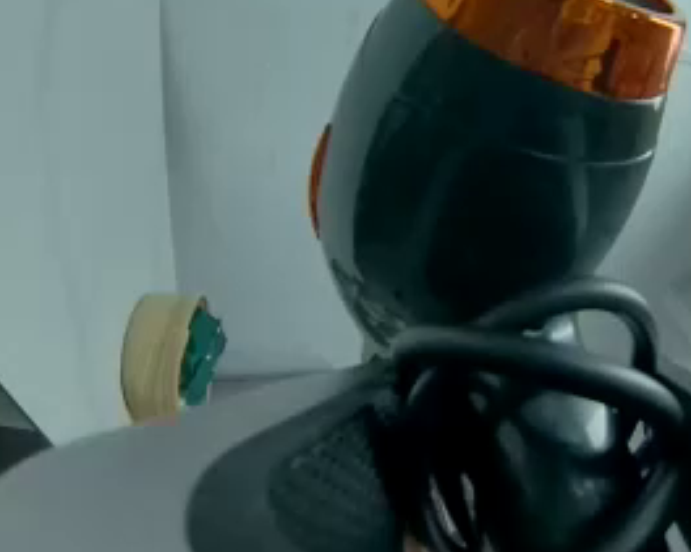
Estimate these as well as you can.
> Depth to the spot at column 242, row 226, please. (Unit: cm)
91.1cm.
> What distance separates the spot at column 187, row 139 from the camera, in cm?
It's roughly 75.5cm from the lens.
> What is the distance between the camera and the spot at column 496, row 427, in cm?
9.9cm, roughly.
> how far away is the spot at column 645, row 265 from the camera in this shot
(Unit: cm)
The depth is 113.9cm.
